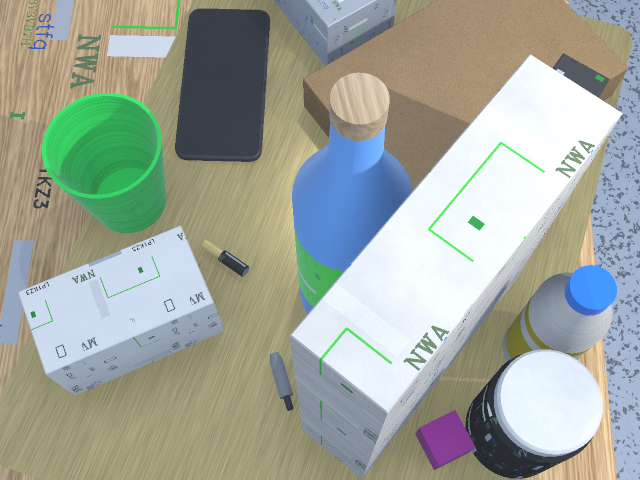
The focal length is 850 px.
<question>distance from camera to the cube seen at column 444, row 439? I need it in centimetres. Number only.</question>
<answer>62.6</answer>
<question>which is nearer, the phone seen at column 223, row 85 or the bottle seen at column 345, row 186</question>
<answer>bottle</answer>
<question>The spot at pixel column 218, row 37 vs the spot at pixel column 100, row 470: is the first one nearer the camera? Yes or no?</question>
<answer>No</answer>
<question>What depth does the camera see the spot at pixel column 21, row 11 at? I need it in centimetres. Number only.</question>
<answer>80.8</answer>
